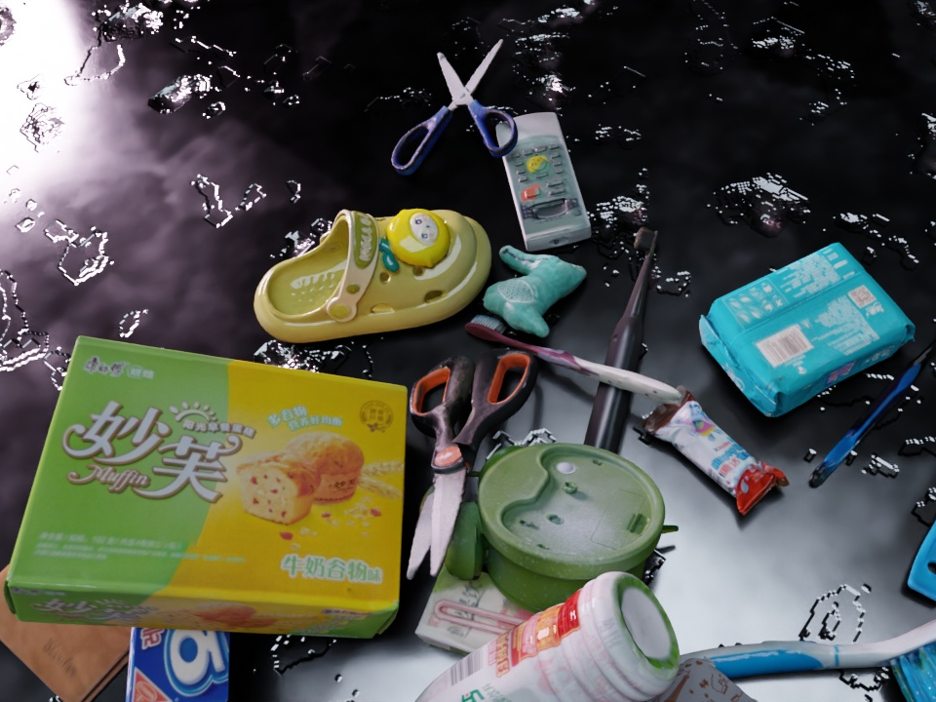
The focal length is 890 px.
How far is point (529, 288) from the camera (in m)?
0.678
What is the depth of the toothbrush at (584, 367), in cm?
65.3
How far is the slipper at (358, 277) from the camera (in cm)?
68.6
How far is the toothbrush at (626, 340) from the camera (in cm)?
67.0
